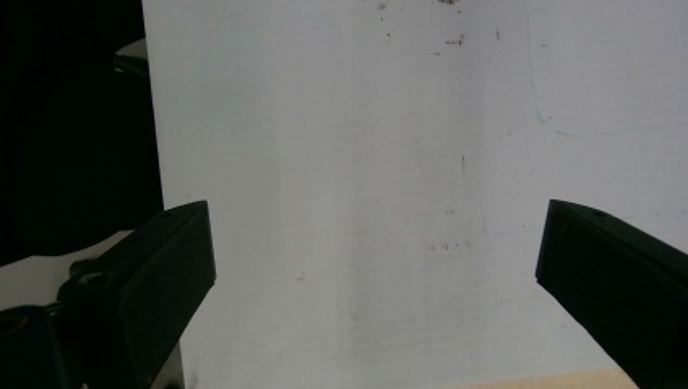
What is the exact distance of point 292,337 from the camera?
0.927 ft

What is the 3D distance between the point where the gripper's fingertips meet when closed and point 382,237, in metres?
0.174

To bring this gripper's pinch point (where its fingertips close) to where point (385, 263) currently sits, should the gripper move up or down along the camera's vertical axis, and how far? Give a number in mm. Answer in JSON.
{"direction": "down", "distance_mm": 47}

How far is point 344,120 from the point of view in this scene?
278 mm

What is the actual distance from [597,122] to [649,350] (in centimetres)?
28.3

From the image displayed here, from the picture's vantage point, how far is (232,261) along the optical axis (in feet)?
0.916

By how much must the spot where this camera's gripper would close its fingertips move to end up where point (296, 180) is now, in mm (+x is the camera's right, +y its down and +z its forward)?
(-46, -20, 166)

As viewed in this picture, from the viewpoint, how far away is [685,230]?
0.292m

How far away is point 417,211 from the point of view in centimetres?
28.3

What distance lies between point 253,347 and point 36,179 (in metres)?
0.285

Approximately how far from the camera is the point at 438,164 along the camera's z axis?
28.2 centimetres

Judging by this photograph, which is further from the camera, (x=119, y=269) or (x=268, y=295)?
(x=268, y=295)

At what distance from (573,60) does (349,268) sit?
0.247m

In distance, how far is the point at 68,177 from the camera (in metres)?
0.366

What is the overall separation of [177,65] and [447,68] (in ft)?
0.693

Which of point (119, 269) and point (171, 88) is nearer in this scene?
point (119, 269)

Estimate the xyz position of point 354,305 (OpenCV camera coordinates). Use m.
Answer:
(0.010, 0.089, 0.284)

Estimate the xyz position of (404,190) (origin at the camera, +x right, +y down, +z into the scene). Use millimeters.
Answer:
(50, -4, 282)

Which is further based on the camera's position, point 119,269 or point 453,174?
point 453,174

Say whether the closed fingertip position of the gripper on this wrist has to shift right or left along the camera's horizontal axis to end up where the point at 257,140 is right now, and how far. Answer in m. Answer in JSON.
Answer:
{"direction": "left", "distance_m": 0.076}

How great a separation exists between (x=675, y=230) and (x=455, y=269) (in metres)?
0.189

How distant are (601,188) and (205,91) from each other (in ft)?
1.079

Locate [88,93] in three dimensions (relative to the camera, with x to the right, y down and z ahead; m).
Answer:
(-0.285, -0.114, 0.391)

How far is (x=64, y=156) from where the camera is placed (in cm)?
36.2

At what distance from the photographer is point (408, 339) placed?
0.938ft
